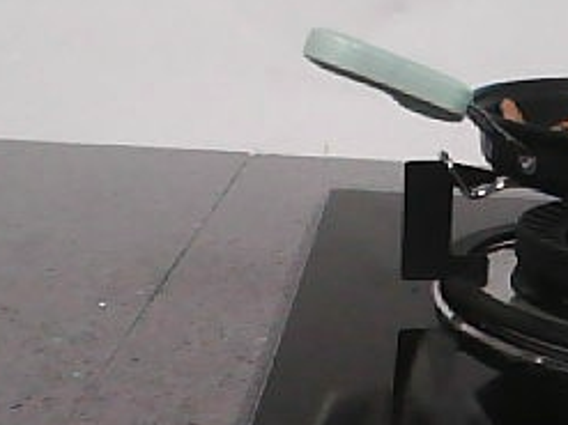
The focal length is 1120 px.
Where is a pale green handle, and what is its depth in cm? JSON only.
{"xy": [428, 93], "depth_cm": 38.7}
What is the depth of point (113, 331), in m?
0.442
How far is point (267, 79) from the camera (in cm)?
73.3
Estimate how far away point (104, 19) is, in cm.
72.3
